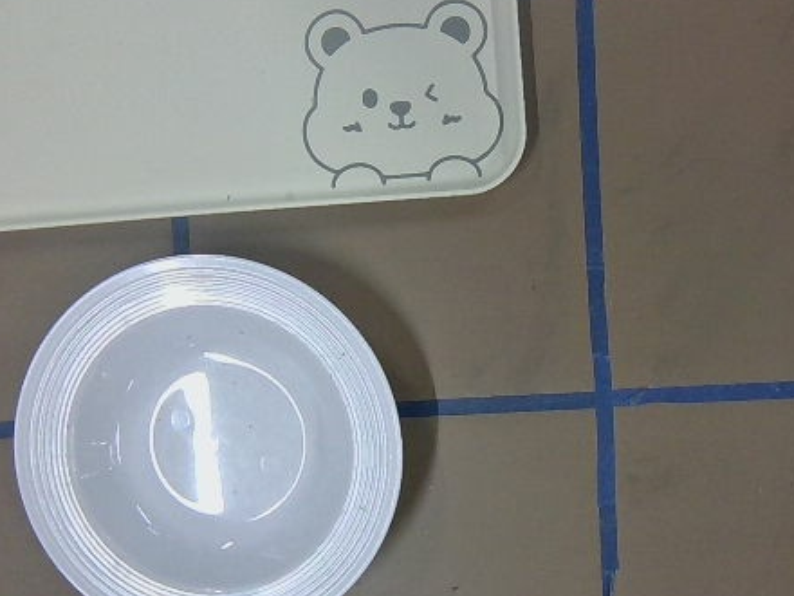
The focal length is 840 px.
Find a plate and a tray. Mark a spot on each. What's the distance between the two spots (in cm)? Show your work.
Plate: pixel (208, 447), depth ≈ 50.3 cm
Tray: pixel (123, 58), depth ≈ 49.4 cm
Offset across the image ≈ 23.5 cm
Depth offset = 50.3 − 49.4 = 0.9 cm
Distance = √(offset across the image² + depth offset²) = √(23.5² + 0.9²) = 23.5 cm
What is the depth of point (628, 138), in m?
0.48
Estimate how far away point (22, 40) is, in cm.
49.6
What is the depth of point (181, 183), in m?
0.50
